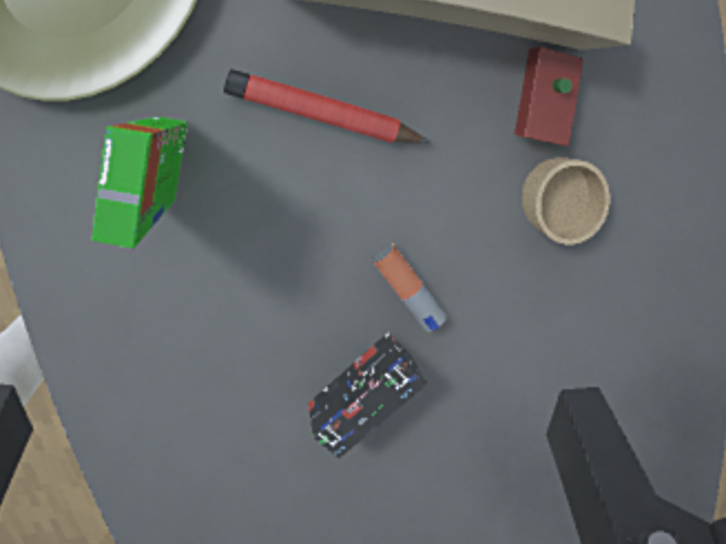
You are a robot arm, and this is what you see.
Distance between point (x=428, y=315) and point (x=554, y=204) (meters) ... 0.120
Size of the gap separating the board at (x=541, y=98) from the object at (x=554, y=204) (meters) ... 0.009
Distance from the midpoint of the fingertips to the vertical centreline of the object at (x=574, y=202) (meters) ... 0.204
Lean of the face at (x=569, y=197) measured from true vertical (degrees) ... 90
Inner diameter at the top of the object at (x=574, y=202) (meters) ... 0.051
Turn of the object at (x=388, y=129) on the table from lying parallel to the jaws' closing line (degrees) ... 17
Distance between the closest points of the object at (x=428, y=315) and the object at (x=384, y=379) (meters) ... 0.020
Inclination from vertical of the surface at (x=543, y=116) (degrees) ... 90
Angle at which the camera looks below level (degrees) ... 71
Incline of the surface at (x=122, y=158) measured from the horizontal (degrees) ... 0
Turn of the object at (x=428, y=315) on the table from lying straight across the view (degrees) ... 54
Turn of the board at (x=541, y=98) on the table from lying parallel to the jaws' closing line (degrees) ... 80
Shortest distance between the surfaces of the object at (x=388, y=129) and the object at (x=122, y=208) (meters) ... 0.030
